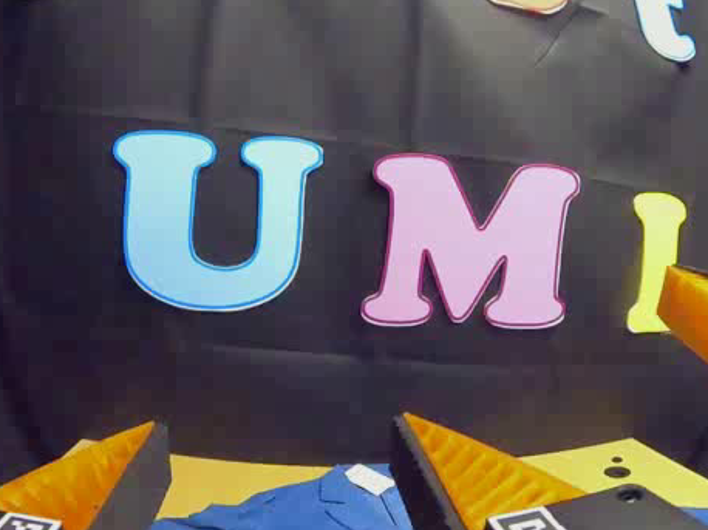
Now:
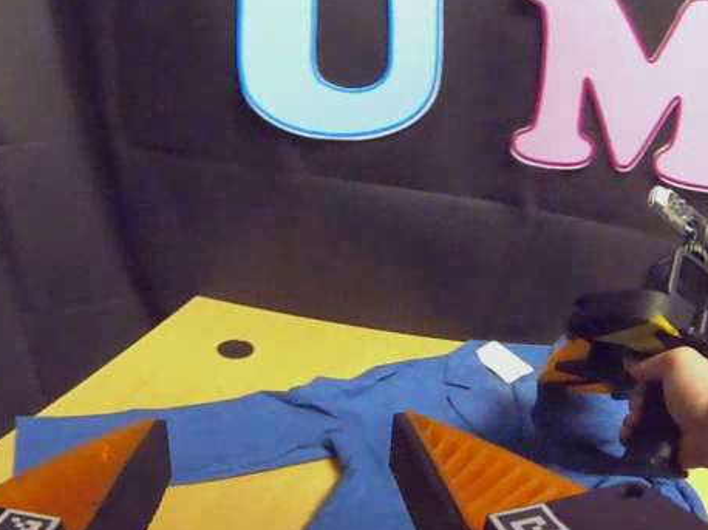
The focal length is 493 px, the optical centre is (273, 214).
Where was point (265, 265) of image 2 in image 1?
[144, 415]
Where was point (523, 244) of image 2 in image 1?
[374, 388]
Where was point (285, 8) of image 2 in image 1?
[168, 192]
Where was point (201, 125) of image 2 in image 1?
[86, 290]
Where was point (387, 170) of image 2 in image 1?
[253, 335]
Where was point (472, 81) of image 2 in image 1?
[327, 258]
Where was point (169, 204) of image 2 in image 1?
[53, 359]
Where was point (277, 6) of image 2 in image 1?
[161, 190]
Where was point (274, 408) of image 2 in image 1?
out of view
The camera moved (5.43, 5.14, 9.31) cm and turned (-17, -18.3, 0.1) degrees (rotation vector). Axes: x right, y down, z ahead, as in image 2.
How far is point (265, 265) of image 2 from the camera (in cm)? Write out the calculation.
In image 1: (144, 415)
Lens distortion: too large to triangulate
Depth: about 73.2 cm
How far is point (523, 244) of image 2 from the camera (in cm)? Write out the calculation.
In image 1: (374, 388)
Lens distortion: too large to triangulate
Depth: about 61.3 cm
